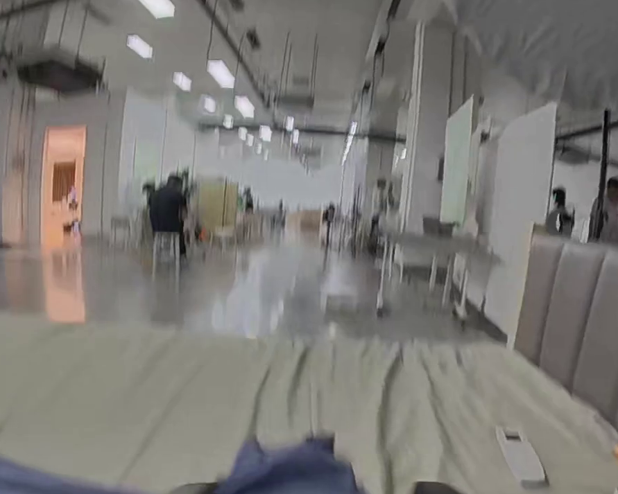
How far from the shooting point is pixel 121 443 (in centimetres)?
48.5

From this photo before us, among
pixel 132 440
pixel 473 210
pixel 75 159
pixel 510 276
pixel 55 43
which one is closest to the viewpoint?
pixel 132 440

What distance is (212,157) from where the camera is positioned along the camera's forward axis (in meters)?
7.72

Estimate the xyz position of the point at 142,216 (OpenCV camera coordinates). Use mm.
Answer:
(-2797, -590, 6328)

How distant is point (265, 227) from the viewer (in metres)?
7.34

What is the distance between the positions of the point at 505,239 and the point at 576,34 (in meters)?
2.42

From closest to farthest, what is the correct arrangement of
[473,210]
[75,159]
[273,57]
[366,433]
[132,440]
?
[132,440]
[366,433]
[473,210]
[75,159]
[273,57]

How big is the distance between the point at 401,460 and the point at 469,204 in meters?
3.64

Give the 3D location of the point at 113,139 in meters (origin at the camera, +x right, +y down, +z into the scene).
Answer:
(-3.555, -2.096, 6.619)

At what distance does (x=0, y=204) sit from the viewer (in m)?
5.85

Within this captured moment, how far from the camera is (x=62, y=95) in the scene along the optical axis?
21.266 feet

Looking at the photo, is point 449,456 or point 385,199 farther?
point 385,199

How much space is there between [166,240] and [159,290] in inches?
36.93

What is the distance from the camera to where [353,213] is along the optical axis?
7309 mm

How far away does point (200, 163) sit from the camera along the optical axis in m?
7.76

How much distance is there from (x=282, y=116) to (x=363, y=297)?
5218 millimetres

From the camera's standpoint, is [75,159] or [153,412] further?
[75,159]

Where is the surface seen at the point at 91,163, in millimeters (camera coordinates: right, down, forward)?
(-4016, -1710, 6647)

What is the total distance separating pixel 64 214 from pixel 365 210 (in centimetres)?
585.6

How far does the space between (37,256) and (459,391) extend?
643.9 cm

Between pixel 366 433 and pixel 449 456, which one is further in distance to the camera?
pixel 366 433

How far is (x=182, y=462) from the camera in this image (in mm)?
461

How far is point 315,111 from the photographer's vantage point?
7.89 metres
